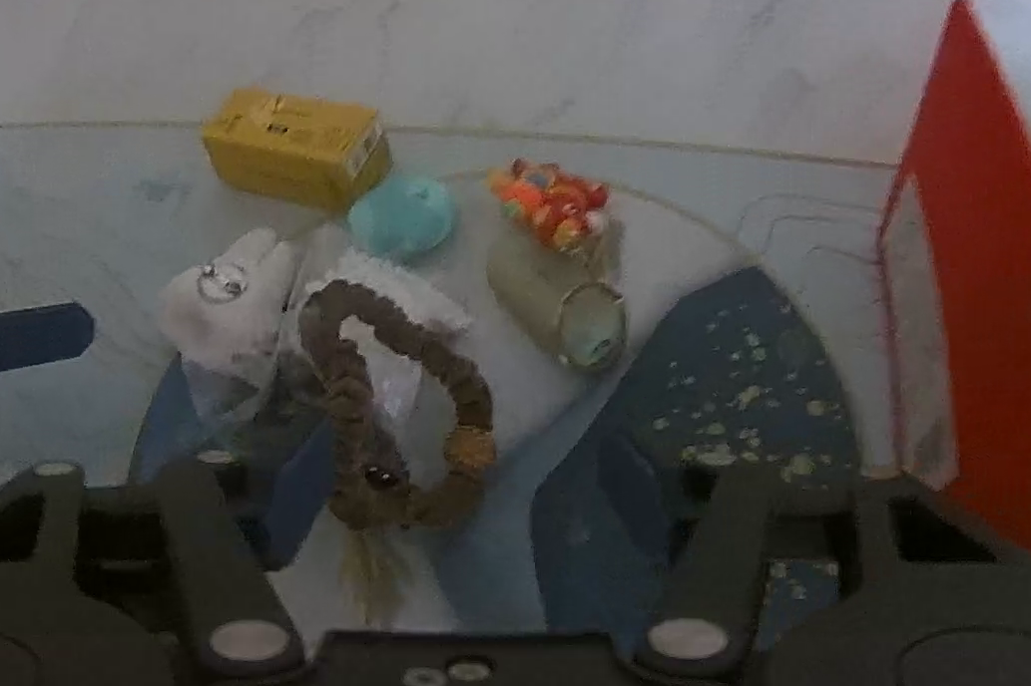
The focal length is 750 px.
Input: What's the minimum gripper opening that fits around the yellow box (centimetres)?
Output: 4.1
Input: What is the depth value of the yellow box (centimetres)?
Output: 27.7
